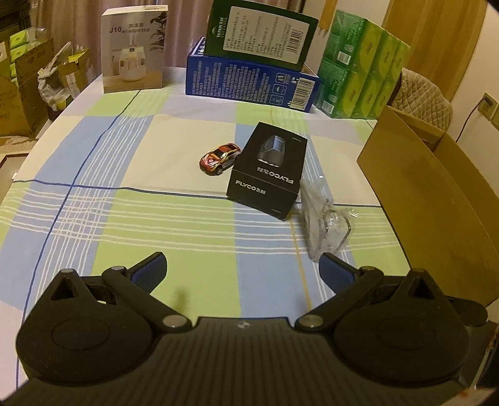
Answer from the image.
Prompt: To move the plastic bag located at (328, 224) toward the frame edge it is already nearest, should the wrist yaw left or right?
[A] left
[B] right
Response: [A]

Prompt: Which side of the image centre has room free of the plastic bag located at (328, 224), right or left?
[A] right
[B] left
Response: [B]

